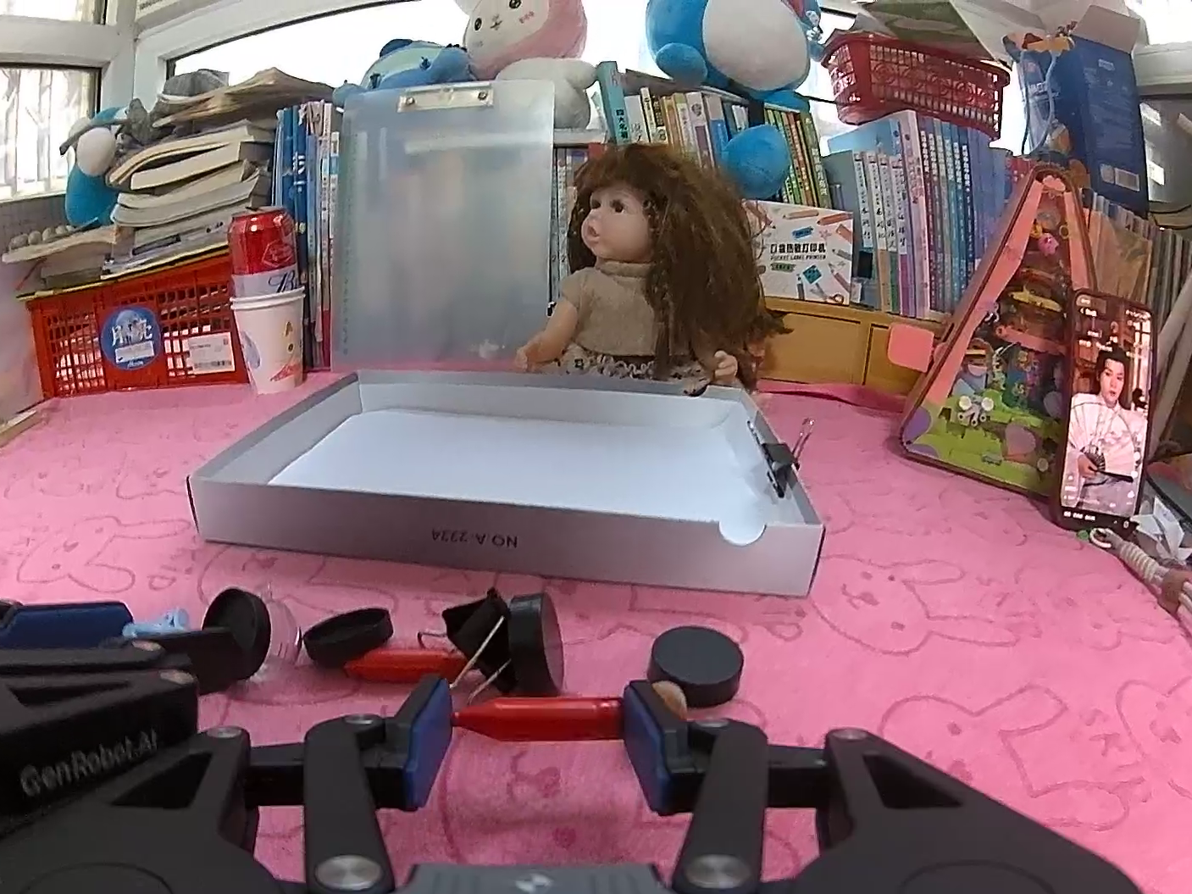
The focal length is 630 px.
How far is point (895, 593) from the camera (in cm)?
26.5
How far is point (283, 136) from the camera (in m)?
0.522
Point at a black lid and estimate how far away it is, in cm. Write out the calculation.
Position in the image: (695, 659)
Edges: (650, 658), (741, 676)
Apparent span = √((741 − 650)² + (676 − 658)²) = 93 px
Real span ≈ 3.2 cm
Distance from the camera = focal length × real span ÷ apparent span = 630 × 3.2 ÷ 93 = 21.7 cm
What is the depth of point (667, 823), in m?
0.164
